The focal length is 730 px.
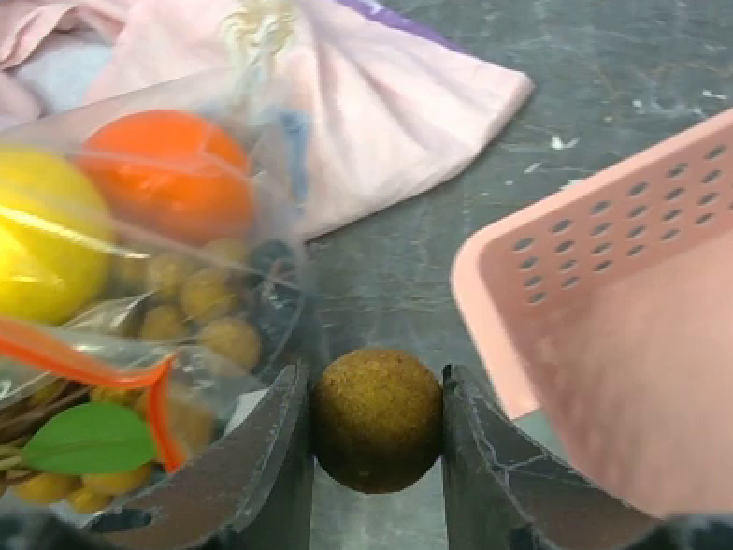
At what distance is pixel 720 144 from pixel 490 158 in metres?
0.13

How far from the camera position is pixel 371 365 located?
0.14m

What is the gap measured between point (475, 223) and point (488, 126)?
48 millimetres

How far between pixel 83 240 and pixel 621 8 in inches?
11.16

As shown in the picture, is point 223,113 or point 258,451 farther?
point 223,113

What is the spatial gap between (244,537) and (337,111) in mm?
308

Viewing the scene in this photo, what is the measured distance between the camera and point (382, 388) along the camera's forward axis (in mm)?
131

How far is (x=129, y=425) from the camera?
0.23 meters

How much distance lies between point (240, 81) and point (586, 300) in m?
0.22

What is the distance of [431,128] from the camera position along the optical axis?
355 millimetres

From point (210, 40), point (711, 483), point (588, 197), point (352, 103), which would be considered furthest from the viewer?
point (210, 40)

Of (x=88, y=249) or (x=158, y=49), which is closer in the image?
(x=88, y=249)

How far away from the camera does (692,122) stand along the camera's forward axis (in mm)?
334

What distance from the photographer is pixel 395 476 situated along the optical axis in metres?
0.13

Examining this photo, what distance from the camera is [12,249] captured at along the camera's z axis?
0.848 ft

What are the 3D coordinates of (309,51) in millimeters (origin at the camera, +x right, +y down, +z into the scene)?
(-27, -108, 356)

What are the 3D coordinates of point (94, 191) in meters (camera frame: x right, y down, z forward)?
(-0.106, -0.032, 0.287)

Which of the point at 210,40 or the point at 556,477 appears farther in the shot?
the point at 210,40

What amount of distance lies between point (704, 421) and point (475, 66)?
200 millimetres

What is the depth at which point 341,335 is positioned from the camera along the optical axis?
34.5 centimetres

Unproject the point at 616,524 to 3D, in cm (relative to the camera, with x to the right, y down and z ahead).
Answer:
(2.5, 2.5, 7.0)

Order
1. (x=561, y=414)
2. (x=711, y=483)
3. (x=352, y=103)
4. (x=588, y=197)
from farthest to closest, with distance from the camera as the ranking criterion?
1. (x=352, y=103)
2. (x=561, y=414)
3. (x=711, y=483)
4. (x=588, y=197)

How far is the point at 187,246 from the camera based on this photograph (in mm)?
291
